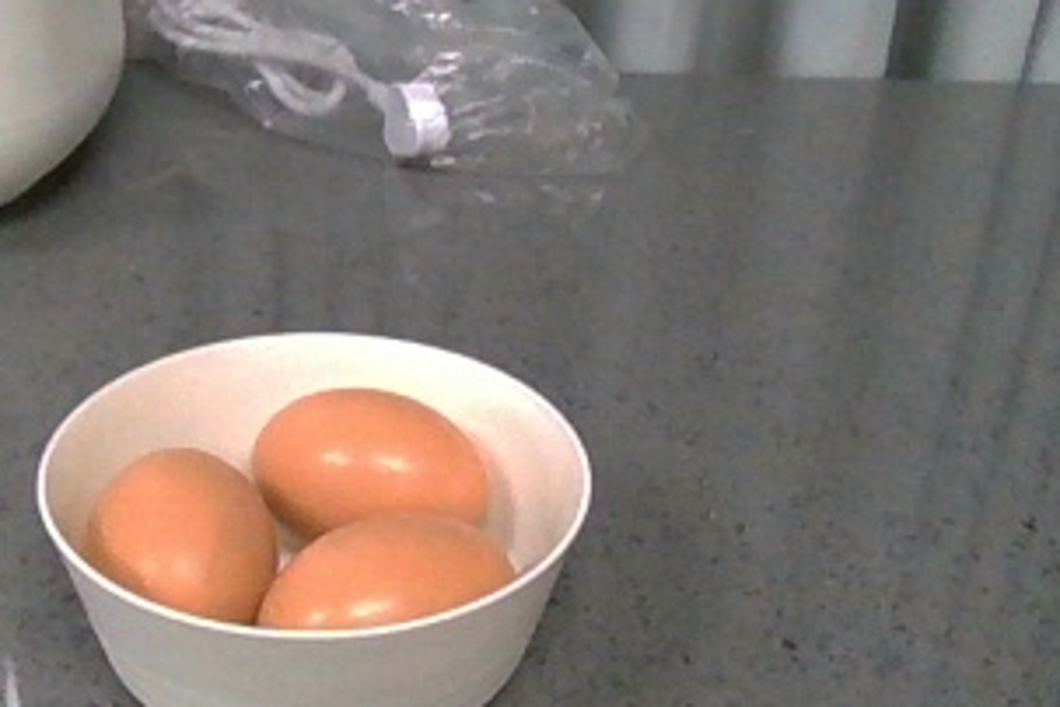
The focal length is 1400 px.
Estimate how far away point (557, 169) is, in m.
0.59
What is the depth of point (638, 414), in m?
0.42
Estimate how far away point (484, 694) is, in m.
0.29
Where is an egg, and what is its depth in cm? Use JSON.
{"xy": [180, 533], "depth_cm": 29.1}
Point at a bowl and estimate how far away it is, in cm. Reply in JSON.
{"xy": [313, 698], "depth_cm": 27.0}
